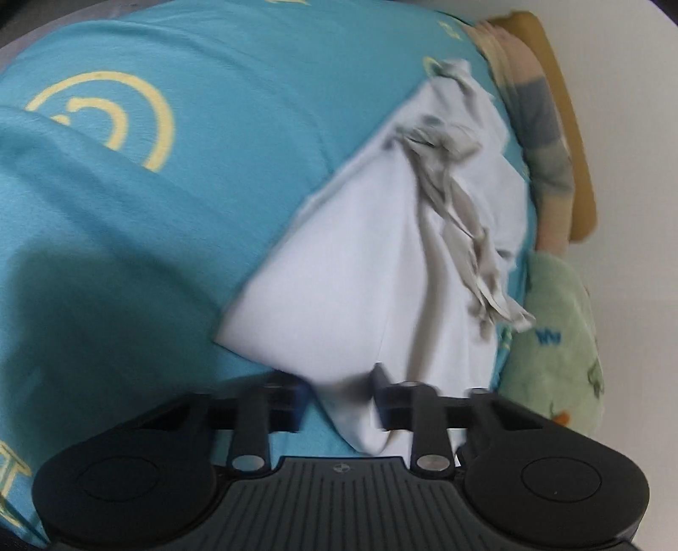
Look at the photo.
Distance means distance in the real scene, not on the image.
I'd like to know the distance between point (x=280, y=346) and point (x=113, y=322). 0.070m
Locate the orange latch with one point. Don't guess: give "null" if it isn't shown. null
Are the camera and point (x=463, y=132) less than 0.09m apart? nope
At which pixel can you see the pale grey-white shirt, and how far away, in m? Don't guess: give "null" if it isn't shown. (x=359, y=271), 0.157m
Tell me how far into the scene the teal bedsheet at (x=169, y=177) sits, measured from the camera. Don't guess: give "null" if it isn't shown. 0.109m
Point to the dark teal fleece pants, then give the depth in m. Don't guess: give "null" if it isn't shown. null
